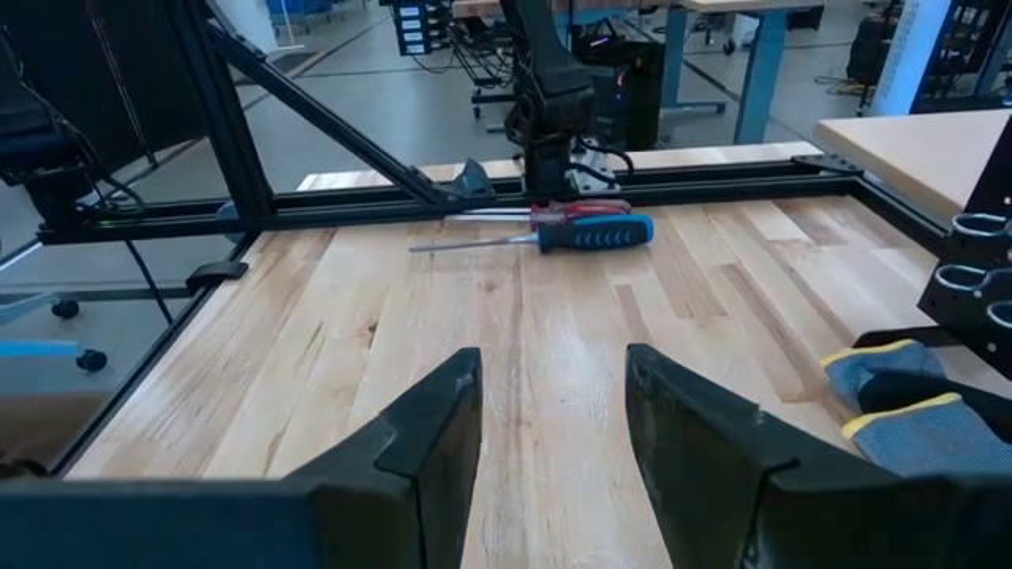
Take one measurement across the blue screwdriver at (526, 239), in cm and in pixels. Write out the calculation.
Real size ≈ 26.0 cm
Endpoints: (412, 251), (652, 227)
Size in the image = √((652 − 412)² + (251 − 227)²) = 241 px
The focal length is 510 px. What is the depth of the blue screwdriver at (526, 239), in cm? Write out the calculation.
Depth = focal length × real size / size in the image = 510 × 26.0 / 241 = 55.0 cm
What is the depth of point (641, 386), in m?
0.095
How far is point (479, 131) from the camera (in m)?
3.021
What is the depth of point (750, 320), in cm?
43.2
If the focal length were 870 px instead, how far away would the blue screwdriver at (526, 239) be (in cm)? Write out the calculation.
Depth = focal length × real size / size in the image = 870 × 26.0 / 241 = 93.9 cm
